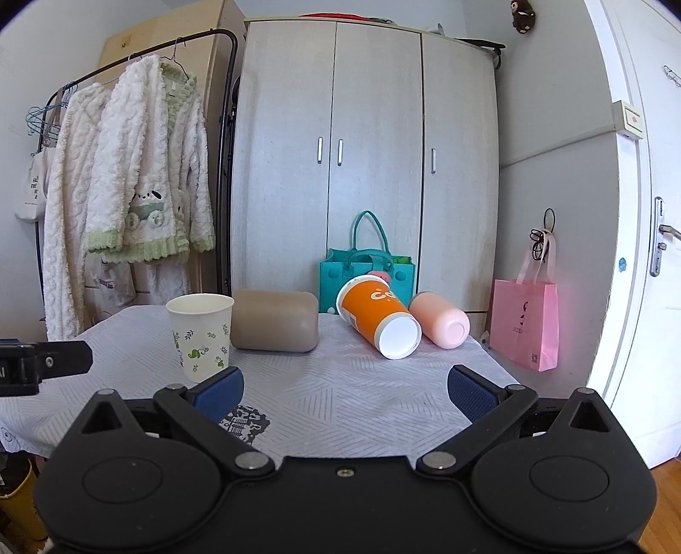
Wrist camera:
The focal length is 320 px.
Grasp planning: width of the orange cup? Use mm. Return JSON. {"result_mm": 70}
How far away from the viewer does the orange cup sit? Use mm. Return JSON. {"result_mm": 387}
